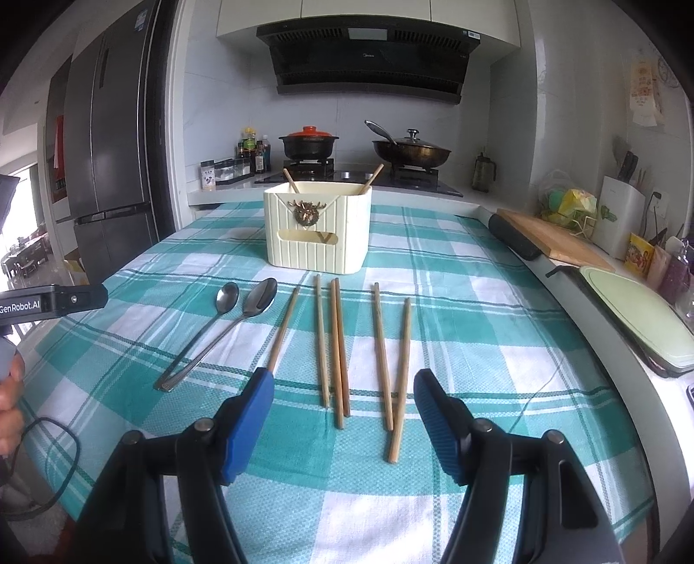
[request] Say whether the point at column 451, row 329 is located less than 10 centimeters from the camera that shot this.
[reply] no
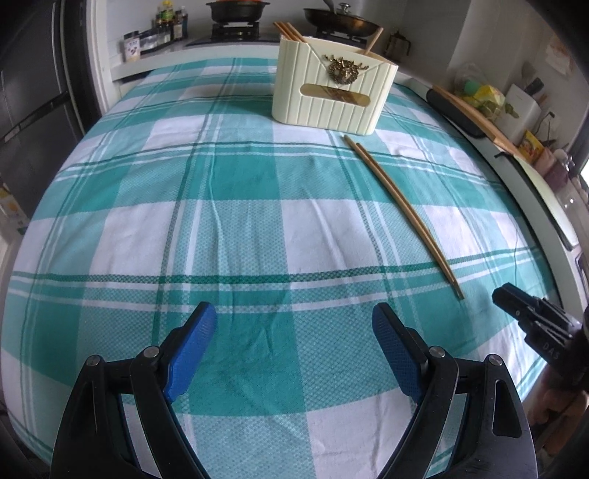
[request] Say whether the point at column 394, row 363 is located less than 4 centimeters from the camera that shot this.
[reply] no
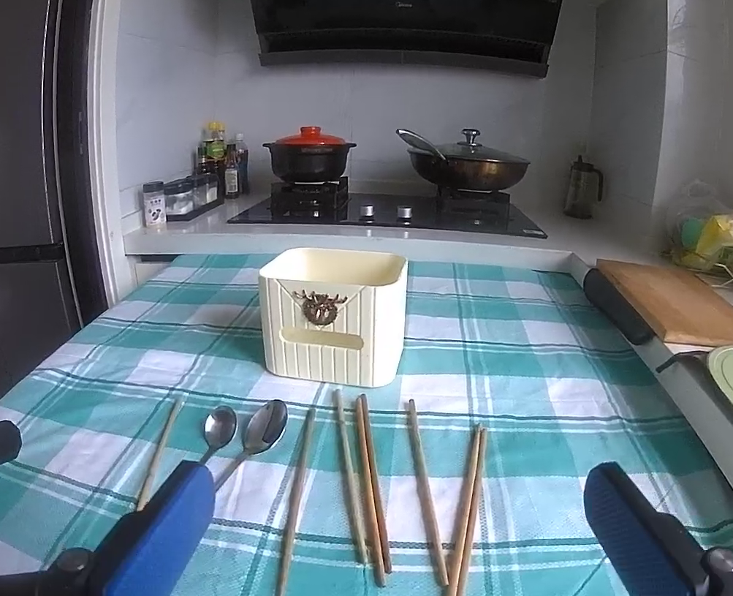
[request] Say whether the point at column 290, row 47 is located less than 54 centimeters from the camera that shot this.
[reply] no
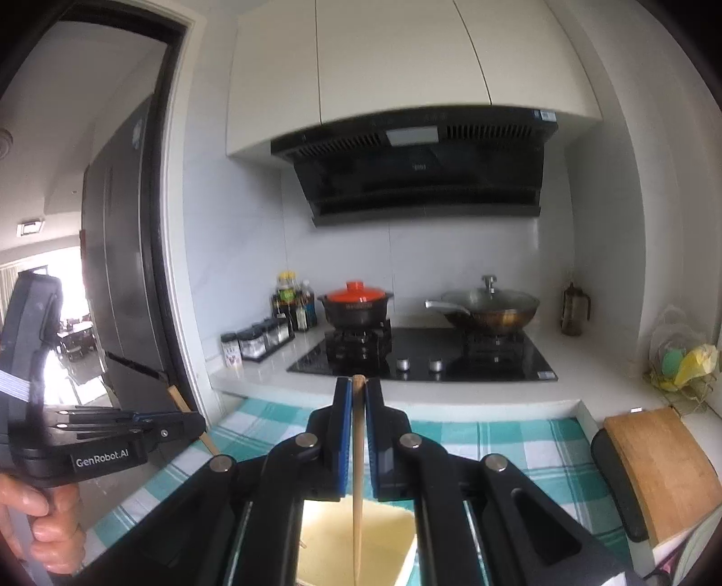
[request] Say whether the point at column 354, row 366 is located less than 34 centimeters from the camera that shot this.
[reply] no
